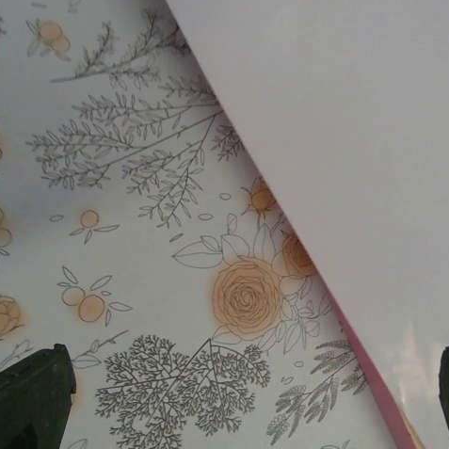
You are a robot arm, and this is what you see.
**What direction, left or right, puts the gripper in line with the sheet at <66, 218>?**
left

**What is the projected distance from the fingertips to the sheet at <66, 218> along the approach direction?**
approx. 4.0 inches

